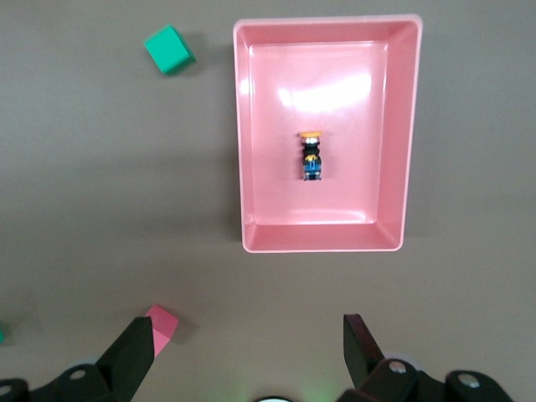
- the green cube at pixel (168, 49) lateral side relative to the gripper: Left.
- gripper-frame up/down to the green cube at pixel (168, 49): Up 9.6 inches.
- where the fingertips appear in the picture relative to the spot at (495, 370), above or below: Above.
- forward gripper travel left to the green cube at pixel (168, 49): 13.3 inches.
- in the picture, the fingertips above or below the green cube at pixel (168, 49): Below.
